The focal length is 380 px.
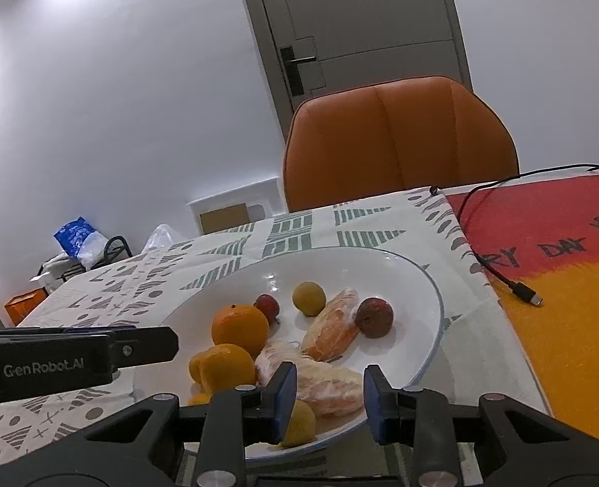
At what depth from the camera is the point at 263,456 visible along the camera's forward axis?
0.150m

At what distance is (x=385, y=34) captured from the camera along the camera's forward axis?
1479 mm

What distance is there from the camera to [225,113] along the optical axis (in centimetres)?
169.1

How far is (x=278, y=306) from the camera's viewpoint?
30.2 centimetres

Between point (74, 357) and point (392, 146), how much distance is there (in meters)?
0.763

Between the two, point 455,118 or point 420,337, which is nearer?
point 420,337

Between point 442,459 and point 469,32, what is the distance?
5.728ft

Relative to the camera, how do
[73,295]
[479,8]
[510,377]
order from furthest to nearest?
[479,8]
[73,295]
[510,377]

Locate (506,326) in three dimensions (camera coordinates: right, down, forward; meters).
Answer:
(0.127, 0.049, 0.202)

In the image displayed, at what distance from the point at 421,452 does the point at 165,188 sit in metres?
1.967

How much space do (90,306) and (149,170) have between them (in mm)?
1514

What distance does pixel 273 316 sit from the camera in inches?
11.73

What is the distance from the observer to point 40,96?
1.679m

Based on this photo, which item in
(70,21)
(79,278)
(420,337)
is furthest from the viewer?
(70,21)

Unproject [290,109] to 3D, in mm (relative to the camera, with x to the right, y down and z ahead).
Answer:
(-48, -615, 1665)

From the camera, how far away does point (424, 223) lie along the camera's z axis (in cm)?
39.7

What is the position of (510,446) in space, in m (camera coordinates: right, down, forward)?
(0.040, 0.038, 0.056)

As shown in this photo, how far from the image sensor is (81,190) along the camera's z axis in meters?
1.898

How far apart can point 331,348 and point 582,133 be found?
39.24 inches

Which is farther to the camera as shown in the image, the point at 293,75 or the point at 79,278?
the point at 293,75

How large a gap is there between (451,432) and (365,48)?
1.736 m

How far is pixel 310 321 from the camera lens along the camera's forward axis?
293mm
